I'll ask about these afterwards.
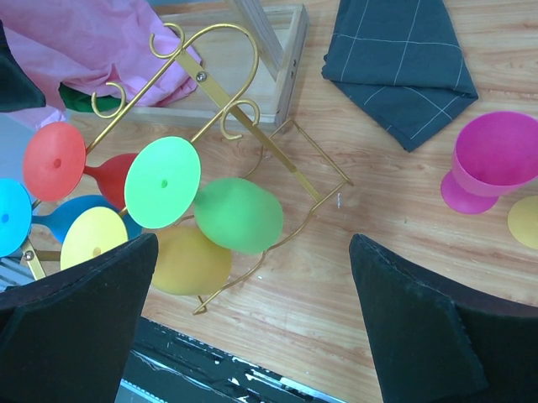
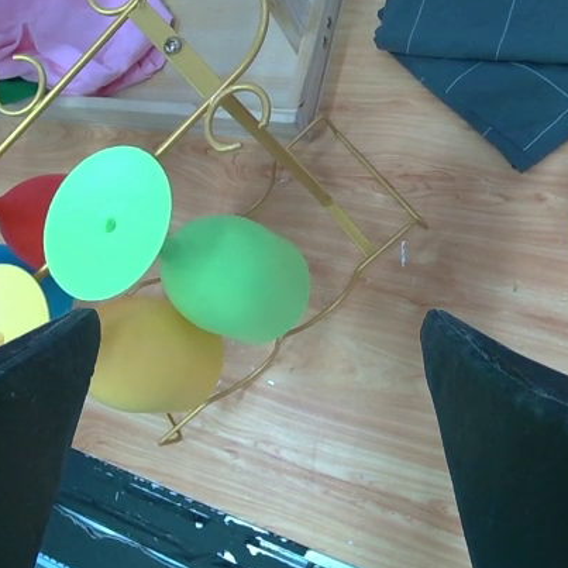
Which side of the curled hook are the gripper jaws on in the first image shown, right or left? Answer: Right.
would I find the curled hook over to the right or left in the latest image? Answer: Left.
